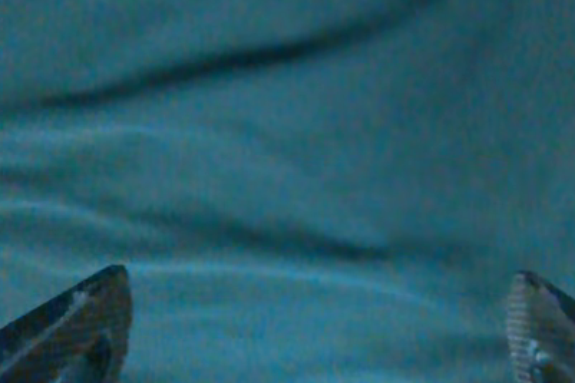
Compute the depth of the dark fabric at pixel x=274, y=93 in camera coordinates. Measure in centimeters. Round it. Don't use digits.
twenty-five centimetres
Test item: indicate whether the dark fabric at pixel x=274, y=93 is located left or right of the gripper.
left
